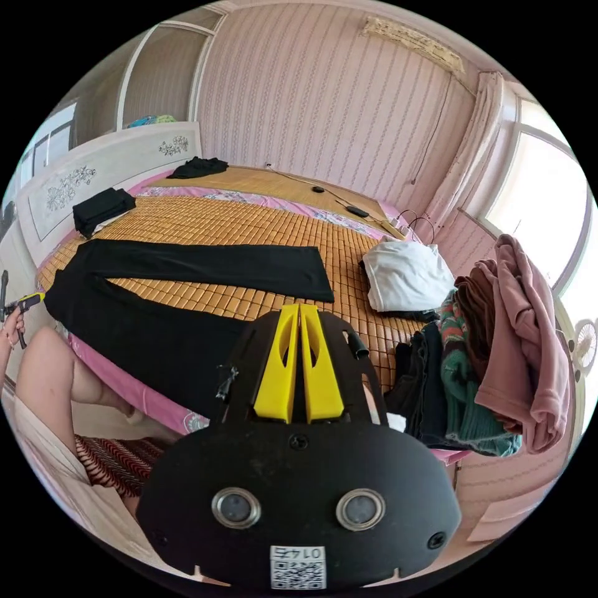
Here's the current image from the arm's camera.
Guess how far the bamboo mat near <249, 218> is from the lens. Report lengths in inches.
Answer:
The camera is 32.1 in from the bamboo mat near <249, 218>.
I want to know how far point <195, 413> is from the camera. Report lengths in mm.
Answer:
Depth: 286 mm.
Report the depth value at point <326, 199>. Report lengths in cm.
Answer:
It's about 129.3 cm away.
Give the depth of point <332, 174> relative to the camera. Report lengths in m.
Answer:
The depth is 1.734 m.
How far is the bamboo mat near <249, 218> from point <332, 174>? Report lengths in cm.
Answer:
Close to 158.8 cm.
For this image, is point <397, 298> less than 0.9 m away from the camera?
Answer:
Yep.
